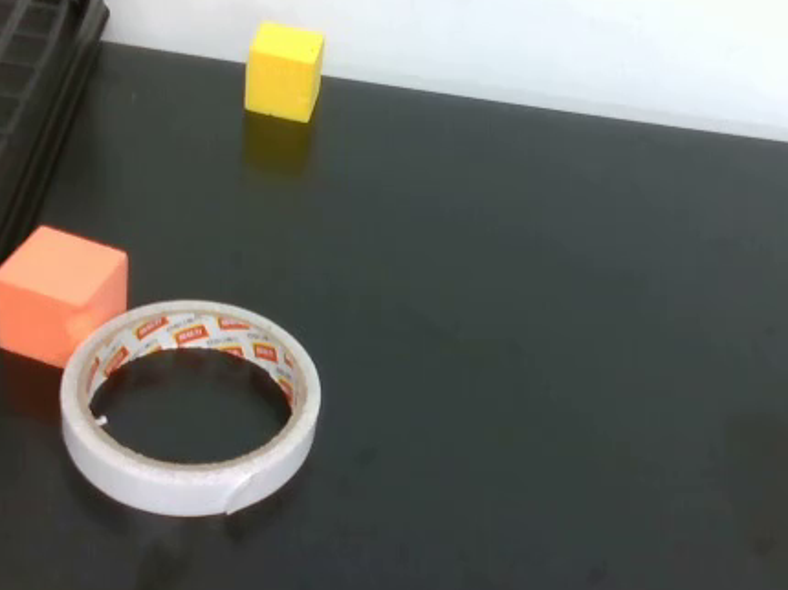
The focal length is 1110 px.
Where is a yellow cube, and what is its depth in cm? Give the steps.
Position in the image: (284, 70)
Opposite edges: (274, 119), (292, 29)
Span in pixels = √((292 − 274)² + (119 − 29)²) = 92 px
True span ≈ 4.9 cm
Depth = focal length × true span ÷ span in pixels = 1110 × 4.9 ÷ 92 = 59.1 cm
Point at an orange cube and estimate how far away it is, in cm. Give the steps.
Position in the image: (61, 292)
Opposite edges: (36, 360), (78, 235)
Span in pixels = √((78 − 36)² + (360 − 235)²) = 132 px
True span ≈ 5.1 cm
Depth = focal length × true span ÷ span in pixels = 1110 × 5.1 ÷ 132 = 42.9 cm
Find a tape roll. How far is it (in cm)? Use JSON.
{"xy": [189, 405], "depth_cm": 43.3}
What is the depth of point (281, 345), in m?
0.445
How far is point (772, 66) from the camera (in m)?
0.682
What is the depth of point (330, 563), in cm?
39.1
